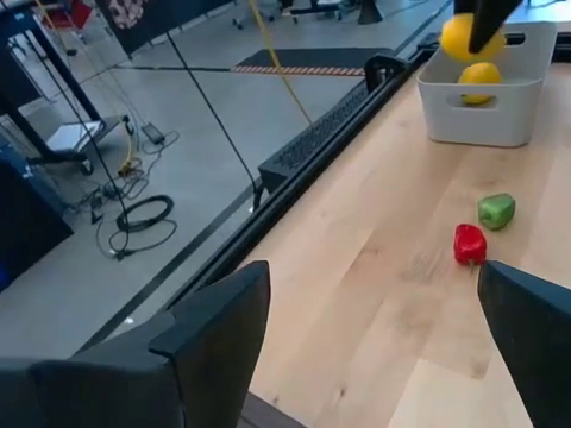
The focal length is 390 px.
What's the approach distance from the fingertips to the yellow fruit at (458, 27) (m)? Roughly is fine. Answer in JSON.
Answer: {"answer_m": 0.36}
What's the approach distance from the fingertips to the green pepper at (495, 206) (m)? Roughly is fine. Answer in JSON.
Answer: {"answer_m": 0.25}
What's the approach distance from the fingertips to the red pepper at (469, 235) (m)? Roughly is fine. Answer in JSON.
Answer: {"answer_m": 0.22}
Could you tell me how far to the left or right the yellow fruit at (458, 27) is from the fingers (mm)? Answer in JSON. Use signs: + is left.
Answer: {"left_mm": -115}
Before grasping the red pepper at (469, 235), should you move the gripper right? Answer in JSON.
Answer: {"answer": true}
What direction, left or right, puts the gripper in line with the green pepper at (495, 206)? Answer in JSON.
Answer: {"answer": "right"}
